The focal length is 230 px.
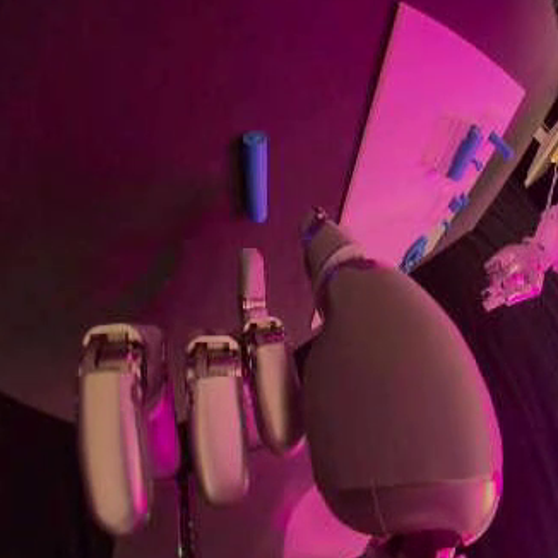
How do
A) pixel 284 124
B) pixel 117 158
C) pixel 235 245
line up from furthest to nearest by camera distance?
1. pixel 235 245
2. pixel 284 124
3. pixel 117 158

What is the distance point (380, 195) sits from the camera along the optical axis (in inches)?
9.49

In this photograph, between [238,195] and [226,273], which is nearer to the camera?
[238,195]

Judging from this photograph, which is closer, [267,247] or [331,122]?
[331,122]

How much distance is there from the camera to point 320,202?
212 millimetres

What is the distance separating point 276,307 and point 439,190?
0.292m

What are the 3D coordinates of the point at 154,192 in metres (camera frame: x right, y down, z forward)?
(-0.076, -0.043, 0.130)

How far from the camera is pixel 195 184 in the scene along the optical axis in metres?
0.141

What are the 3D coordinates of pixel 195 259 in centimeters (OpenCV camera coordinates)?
(-6.7, -1.3, 18.2)

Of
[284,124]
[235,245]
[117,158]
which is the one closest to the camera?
[117,158]

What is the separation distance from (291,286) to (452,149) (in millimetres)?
241

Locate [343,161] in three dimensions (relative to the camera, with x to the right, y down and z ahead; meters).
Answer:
(0.053, -0.082, 0.188)

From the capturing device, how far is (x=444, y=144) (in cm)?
20.4

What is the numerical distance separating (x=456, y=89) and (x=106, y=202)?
1.007ft

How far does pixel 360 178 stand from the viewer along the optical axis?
20.4 centimetres

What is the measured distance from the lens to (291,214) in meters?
0.203

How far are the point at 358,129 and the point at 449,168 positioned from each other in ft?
0.516

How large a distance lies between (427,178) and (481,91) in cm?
12.1

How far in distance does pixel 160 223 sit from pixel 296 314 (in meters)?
0.243

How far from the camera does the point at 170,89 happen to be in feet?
0.322

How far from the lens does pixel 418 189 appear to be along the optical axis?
0.269 m

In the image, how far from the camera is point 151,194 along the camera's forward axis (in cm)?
13.0

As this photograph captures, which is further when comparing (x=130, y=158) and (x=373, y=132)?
(x=373, y=132)
